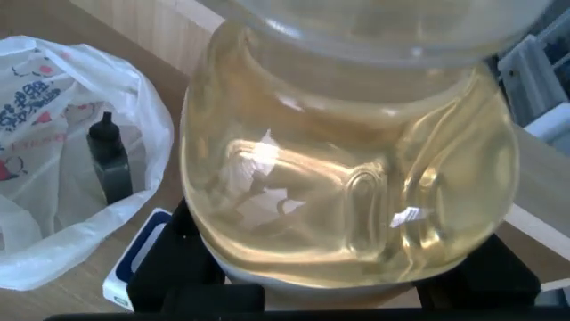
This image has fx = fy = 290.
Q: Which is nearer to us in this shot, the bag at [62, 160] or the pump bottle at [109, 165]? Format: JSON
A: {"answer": "pump bottle"}
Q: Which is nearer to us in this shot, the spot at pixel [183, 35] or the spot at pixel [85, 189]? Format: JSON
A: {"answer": "spot at pixel [85, 189]"}
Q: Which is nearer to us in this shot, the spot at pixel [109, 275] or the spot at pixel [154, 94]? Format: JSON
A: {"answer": "spot at pixel [109, 275]"}
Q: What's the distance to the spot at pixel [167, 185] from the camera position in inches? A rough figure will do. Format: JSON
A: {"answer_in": 18}
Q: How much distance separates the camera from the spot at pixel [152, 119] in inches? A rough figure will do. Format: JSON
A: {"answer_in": 16}
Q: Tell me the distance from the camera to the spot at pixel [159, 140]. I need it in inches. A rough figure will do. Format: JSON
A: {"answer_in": 16}
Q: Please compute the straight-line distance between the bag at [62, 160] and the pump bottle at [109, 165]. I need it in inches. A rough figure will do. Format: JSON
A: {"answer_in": 5}
